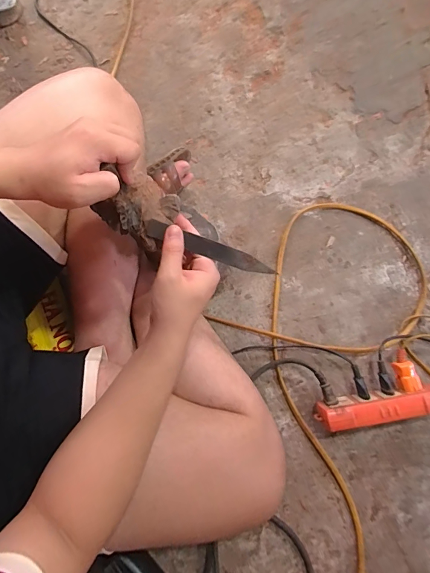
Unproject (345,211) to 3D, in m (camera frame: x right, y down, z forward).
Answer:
(0.251, -0.150, 0.673)

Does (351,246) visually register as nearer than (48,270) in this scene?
No

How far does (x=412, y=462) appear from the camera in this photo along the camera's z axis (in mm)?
616

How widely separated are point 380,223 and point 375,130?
0.198m

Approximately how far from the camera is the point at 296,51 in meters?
0.709

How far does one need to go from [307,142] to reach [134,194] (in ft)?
1.546

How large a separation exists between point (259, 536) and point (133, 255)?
48.8 cm

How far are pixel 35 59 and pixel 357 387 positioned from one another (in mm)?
911

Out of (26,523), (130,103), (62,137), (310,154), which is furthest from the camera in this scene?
(310,154)

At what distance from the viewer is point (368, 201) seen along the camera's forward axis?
675 mm

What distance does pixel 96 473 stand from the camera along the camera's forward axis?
14.17 inches

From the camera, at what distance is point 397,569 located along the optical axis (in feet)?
1.953

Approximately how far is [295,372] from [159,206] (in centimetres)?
40.2

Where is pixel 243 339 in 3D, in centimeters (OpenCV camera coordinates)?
(4.9, 9.1, 65.1)

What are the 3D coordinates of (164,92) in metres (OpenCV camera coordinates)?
(-0.110, -0.424, 0.700)

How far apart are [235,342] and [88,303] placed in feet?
0.885

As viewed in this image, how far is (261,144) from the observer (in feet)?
2.287

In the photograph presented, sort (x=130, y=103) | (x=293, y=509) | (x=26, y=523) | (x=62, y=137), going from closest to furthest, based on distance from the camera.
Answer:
(x=62, y=137) < (x=26, y=523) < (x=130, y=103) < (x=293, y=509)

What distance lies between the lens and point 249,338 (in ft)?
2.135

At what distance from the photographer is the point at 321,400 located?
62.9 cm

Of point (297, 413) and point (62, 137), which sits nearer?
point (62, 137)

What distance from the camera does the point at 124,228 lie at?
1.185ft
